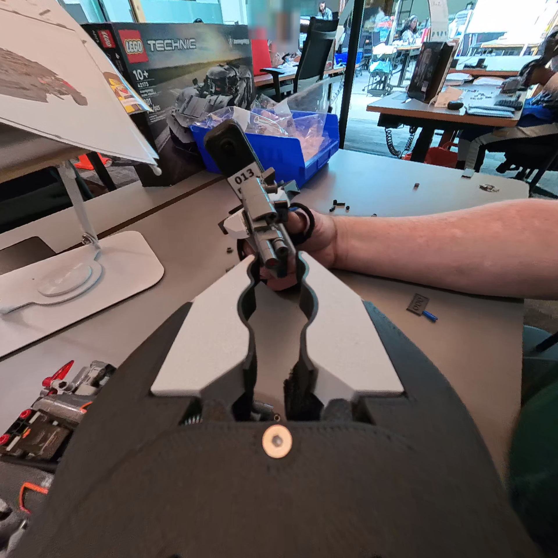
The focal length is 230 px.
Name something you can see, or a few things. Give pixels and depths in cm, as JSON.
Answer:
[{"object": "open instruction booklet", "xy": [60, 90], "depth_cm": 25.2}, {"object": "table", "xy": [393, 187], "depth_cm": 50.4}, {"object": "white stand", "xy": [90, 271], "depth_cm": 33.0}]

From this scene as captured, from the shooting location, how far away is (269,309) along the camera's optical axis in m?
0.29

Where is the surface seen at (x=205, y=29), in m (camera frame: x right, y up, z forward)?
(-0.155, 0.527, 0.495)

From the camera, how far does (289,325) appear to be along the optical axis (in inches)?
10.61

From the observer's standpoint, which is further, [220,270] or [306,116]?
[306,116]

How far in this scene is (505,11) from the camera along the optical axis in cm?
339.9

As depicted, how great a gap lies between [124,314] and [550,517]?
391 millimetres

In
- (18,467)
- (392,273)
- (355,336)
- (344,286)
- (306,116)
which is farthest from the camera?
(306,116)

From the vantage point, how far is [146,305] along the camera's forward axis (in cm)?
29.8

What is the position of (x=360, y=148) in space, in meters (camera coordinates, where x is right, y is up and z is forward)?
(0.981, 1.571, 2.828)

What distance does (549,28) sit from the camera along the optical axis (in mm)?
3239

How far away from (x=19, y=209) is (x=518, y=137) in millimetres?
2490

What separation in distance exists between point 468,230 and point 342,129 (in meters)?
1.51

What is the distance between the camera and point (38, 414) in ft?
0.57

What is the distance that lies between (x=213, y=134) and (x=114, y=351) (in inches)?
10.03

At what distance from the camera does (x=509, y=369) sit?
22.6 centimetres

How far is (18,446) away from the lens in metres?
0.15
